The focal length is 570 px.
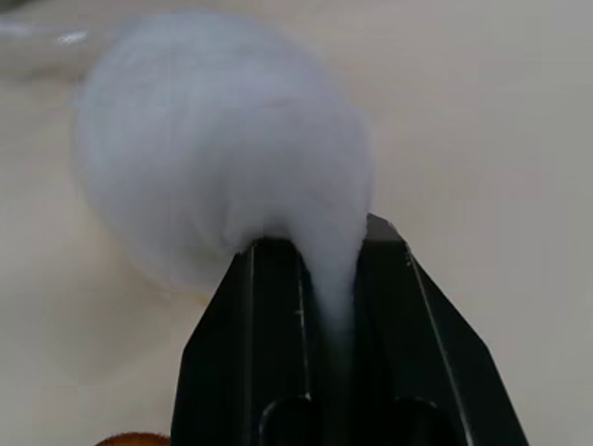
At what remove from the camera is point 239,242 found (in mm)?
75

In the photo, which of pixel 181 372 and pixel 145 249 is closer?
pixel 181 372

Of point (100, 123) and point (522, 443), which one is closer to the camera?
point (522, 443)

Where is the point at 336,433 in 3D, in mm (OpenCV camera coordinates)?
(5, 26, 72)

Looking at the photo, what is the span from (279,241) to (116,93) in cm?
4.3

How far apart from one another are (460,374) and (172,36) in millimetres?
72

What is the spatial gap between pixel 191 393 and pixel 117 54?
6.7 cm

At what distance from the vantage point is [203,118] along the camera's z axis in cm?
8.2

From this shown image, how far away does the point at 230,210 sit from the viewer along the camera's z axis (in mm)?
77

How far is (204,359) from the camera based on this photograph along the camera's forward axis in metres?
0.063

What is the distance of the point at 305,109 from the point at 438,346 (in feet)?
0.123

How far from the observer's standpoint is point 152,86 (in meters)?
0.088

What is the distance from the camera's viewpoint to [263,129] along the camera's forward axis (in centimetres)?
7.8

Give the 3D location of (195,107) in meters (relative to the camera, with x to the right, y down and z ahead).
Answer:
(-0.015, -0.017, 0.083)

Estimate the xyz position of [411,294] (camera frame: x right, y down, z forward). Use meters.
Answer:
(0.013, 0.008, 0.068)

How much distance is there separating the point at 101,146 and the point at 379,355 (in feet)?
0.182

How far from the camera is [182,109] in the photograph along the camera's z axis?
3.30 inches

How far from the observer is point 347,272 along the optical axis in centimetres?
7.1

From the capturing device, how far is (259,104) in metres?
0.080

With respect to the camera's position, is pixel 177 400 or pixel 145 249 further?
pixel 145 249
